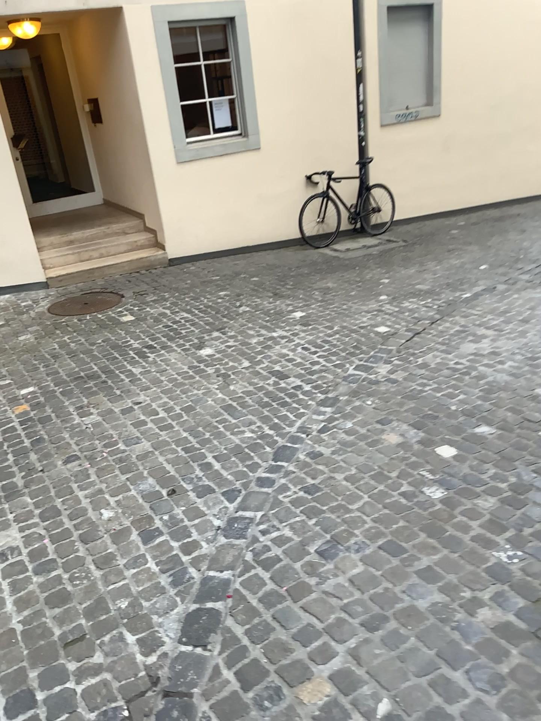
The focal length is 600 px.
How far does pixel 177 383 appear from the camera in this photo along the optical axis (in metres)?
3.94

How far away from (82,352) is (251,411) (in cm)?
175

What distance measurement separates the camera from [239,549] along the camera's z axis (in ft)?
7.77

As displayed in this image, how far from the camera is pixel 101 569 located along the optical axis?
91.3 inches

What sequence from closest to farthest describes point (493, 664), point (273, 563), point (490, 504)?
point (493, 664) → point (273, 563) → point (490, 504)

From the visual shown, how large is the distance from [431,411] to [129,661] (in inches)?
82.6

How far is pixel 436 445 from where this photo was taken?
301cm

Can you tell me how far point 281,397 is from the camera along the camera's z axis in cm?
367

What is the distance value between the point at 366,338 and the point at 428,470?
1883 mm

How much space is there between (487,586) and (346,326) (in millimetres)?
2944

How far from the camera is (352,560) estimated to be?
7.33 feet

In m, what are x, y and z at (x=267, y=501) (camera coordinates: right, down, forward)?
(-0.01, 0.66, 2.67)

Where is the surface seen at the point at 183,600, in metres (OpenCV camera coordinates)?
(-0.31, 0.88, 2.13)

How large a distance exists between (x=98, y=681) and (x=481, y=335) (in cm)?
355

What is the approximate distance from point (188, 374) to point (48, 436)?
1.03 meters

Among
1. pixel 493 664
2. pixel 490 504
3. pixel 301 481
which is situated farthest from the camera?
pixel 301 481

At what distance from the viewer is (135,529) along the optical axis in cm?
254

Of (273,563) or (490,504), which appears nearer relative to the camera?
(273,563)

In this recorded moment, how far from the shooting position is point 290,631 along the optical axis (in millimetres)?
1943

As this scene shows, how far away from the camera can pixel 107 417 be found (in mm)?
3541

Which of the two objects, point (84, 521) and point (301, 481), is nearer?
point (84, 521)

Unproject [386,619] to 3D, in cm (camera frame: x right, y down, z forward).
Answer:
(38, 86, 194)

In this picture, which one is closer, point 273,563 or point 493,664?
point 493,664
